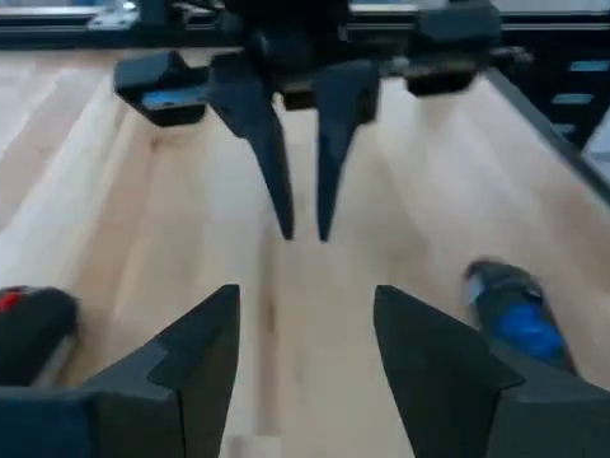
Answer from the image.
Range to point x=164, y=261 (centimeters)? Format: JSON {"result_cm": 23.7}
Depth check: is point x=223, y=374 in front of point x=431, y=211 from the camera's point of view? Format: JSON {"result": true}
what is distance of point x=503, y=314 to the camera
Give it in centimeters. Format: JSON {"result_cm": 20.3}
